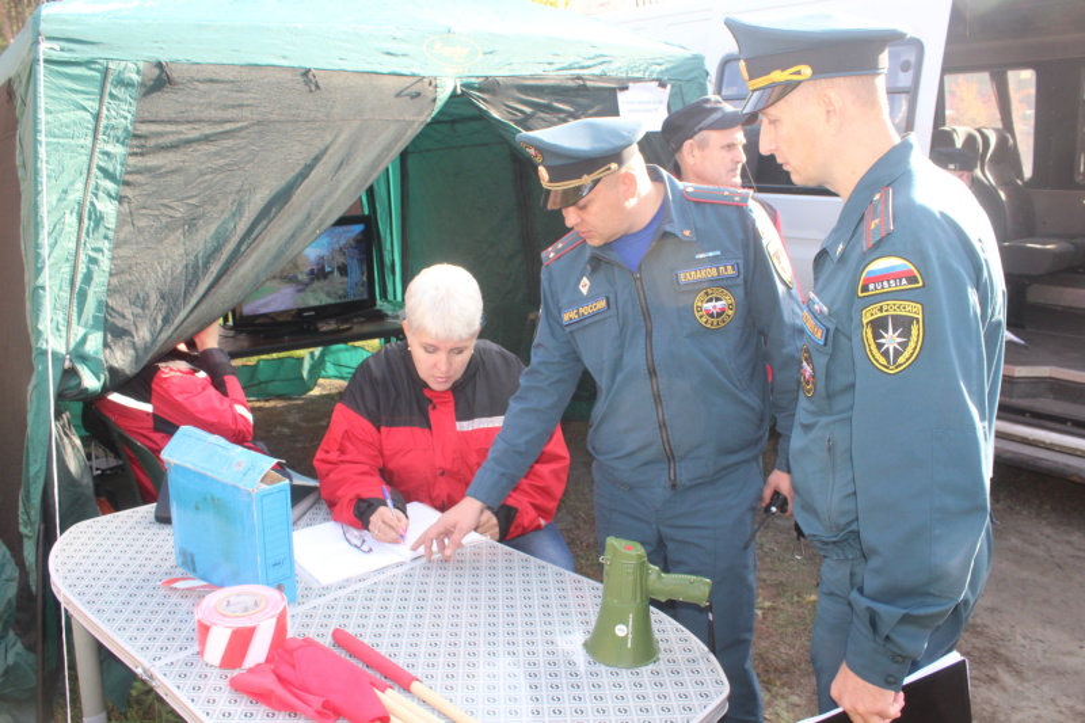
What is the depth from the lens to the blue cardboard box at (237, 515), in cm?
162.6
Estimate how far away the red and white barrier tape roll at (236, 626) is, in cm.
140.5
